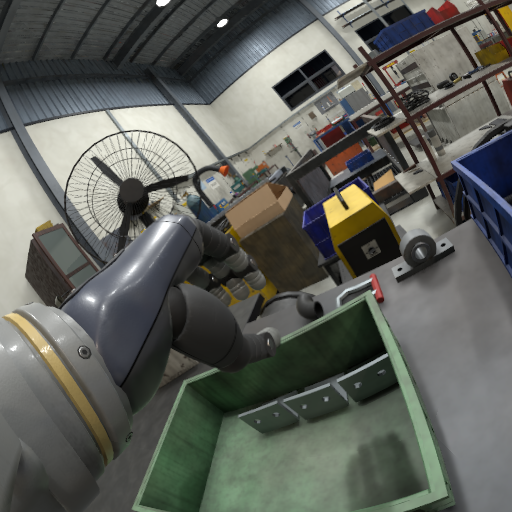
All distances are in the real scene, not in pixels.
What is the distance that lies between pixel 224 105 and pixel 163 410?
1178.6 centimetres

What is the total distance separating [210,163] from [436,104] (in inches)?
295.45

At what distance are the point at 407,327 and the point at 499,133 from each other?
61.7cm

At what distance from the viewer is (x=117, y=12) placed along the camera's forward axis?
4.202m

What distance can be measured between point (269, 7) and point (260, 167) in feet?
23.908

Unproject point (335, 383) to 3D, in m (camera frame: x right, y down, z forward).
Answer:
(0.119, 0.191, 0.344)

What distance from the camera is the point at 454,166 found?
0.355m

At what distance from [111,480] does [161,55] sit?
11547 millimetres

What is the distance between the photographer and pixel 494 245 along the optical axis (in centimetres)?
30.3

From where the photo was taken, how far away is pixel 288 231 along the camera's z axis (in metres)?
2.050

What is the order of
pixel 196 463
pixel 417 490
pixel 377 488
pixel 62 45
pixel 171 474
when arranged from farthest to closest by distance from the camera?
pixel 62 45
pixel 196 463
pixel 171 474
pixel 377 488
pixel 417 490

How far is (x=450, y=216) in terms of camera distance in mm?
1416

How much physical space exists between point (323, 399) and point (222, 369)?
24.9cm

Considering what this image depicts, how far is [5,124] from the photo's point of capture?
281.1 cm

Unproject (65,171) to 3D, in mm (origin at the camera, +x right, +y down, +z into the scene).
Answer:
(-3496, -1551, 3693)

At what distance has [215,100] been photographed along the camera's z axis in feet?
32.695

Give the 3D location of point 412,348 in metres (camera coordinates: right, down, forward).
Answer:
(0.223, 0.132, 0.308)

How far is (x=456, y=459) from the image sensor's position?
0.478ft

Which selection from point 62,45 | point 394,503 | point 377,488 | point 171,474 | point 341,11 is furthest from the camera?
point 341,11

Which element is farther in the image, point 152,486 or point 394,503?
point 152,486

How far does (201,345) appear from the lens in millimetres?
100

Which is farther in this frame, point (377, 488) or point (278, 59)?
point (278, 59)

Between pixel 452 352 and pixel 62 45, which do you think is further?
pixel 62 45
